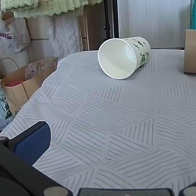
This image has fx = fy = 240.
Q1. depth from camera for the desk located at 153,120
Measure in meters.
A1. 0.280 m.

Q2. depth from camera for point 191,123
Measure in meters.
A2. 0.264 m.

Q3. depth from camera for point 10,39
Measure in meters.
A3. 1.229 m.

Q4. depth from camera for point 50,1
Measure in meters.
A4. 0.724 m.

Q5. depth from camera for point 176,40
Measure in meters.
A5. 1.051 m.

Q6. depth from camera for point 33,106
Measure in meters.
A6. 0.324 m.

